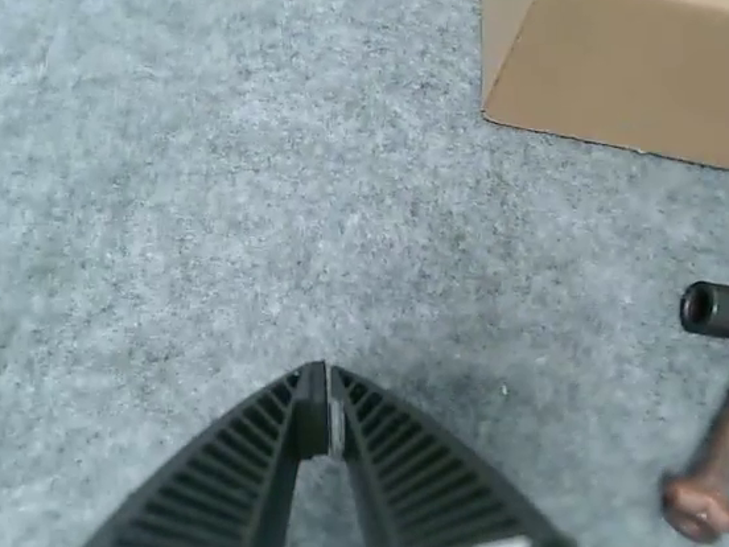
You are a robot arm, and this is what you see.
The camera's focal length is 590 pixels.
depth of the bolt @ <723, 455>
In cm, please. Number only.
17.9

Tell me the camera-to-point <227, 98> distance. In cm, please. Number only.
22.4

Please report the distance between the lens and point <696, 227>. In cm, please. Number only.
23.1

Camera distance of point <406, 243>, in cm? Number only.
20.7

